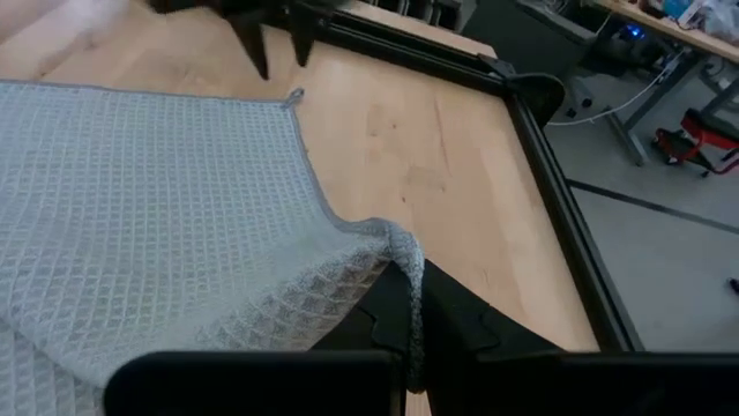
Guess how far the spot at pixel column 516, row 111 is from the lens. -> 52.3 cm
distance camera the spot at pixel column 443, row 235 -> 33.5 cm
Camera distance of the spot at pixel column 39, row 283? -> 20.6 cm
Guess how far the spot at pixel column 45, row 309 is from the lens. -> 19.8 cm
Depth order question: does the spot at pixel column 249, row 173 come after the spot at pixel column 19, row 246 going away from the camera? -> Yes
